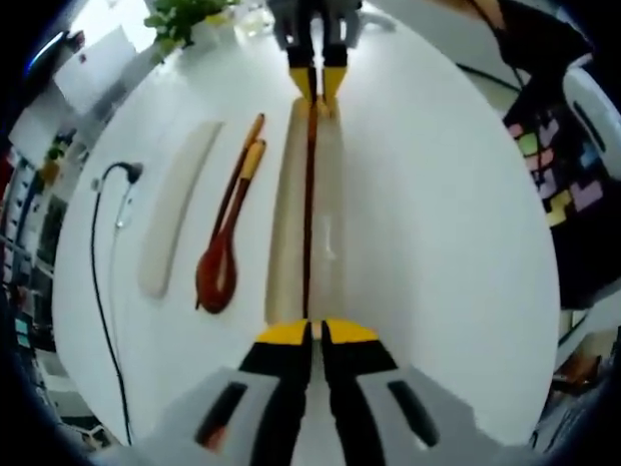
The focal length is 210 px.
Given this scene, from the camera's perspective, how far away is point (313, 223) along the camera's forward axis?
17.2 centimetres

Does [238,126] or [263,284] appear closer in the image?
[263,284]

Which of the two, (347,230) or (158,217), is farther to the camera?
(158,217)

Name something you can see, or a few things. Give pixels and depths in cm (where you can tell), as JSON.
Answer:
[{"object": "black cable", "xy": [93, 260]}, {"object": "round white table", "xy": [444, 240], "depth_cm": 15.1}, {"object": "red spoon", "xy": [217, 277], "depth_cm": 15.9}, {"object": "pale case lid", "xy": [172, 220], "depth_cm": 20.0}, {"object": "potted plant", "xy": [187, 15]}, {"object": "long pale cutlery case", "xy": [333, 220], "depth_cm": 17.1}]

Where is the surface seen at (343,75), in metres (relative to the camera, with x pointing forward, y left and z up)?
(0.149, -0.028, 0.142)

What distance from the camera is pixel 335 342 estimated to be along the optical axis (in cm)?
7.7

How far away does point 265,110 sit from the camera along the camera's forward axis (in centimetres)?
23.8

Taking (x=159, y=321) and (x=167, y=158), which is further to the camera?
(x=167, y=158)

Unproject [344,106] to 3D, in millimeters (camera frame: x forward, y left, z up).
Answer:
(220, -40, 154)

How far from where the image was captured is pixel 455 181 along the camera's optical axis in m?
0.167

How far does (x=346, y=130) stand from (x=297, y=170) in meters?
0.072

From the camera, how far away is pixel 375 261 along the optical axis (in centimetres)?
15.6

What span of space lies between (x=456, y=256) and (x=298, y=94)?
0.269 metres

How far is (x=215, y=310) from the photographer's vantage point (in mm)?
156

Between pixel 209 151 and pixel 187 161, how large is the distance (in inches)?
1.37

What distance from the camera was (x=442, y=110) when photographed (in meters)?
0.202

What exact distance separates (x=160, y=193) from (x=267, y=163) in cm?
15.4

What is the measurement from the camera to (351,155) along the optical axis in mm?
192
